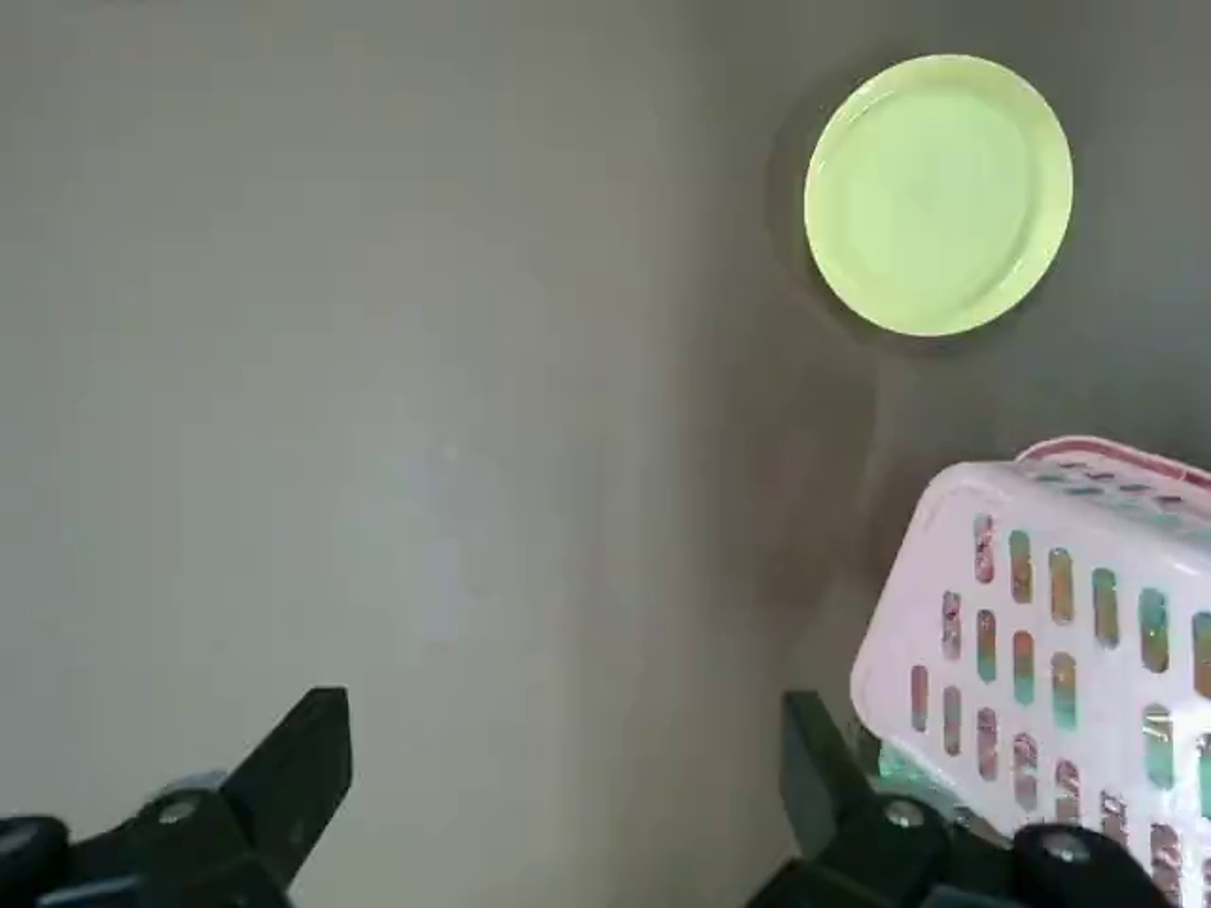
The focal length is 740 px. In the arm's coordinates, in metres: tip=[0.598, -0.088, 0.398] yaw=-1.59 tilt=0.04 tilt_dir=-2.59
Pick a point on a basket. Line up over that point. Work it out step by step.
Basket: pixel (1032, 663)
Going straight down, the gripper lands at: (595, 447)
Offset right in the picture ≈ 0.188 m
Offset up in the picture ≈ -0.058 m
Picture right, in the arm's axes = (cos(yaw), sin(yaw)) = (cos(-1.59), sin(-1.59)) = (-0.019, -1.000)
Picture up, in the arm's axes = (-sin(yaw), cos(yaw)) = (1.000, -0.019)
Move = offset right × picture right + offset up × picture up = 0.188 × (-0.019, -1.000) + (-0.058) × (1.000, -0.019) = (-0.062, -0.187) m
Target = tip + move = (0.598, -0.088) + (-0.062, -0.187) = (0.536, -0.275) m
Distance to move = √((-0.062)² + (-0.187)²) = 0.197 m
Lined up before the move (within 0.02 m)? 0.197 ≥ 0.02, so no
